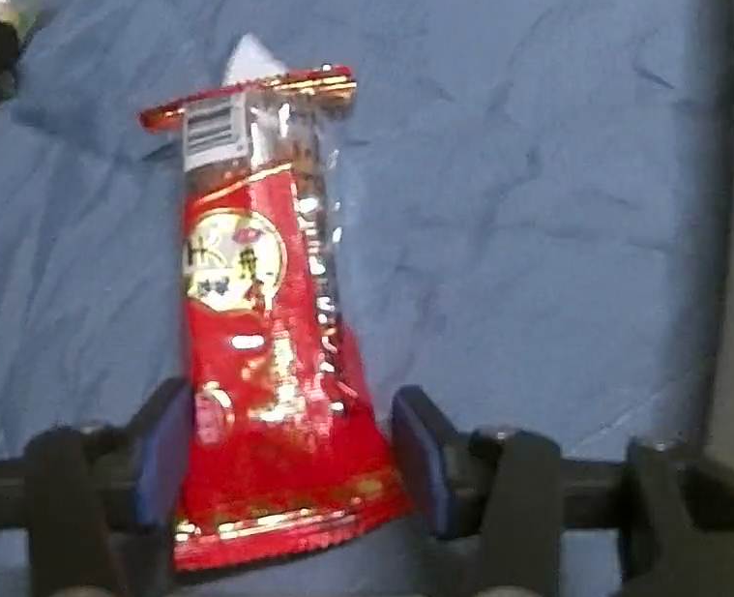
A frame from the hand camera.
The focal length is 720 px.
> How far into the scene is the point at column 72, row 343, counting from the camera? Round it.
20 cm
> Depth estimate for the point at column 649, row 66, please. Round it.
22 cm
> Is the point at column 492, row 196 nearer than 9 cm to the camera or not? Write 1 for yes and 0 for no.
0
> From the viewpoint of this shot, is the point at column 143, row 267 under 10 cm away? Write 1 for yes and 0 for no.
0
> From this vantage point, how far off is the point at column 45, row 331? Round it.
20 cm
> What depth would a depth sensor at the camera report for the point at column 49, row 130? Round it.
22 cm
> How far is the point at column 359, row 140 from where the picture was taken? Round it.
22 cm
